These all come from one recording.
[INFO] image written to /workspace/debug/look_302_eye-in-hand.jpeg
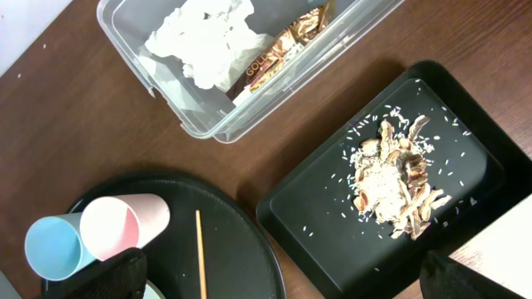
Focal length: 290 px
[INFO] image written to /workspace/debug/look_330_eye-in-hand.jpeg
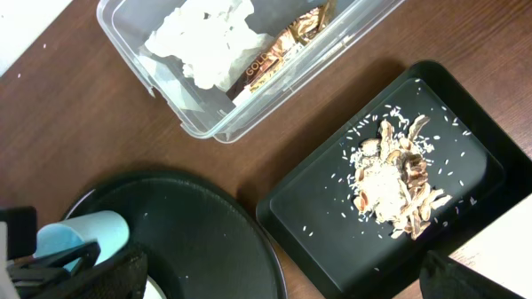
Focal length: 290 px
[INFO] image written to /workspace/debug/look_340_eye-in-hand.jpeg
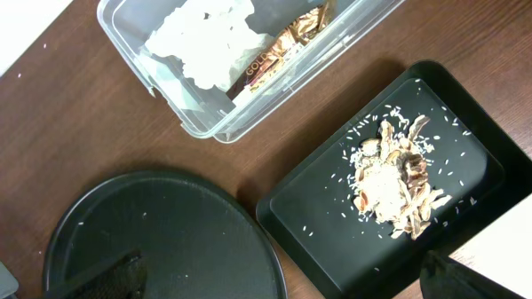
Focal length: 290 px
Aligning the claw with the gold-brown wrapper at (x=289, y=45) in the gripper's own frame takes 7 mm to the right and 52 mm up.
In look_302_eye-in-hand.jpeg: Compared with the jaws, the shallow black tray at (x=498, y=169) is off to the right.
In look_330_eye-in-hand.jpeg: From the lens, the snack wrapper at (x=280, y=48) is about 336 mm away.
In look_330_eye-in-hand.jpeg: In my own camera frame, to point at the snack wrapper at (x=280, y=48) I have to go up.
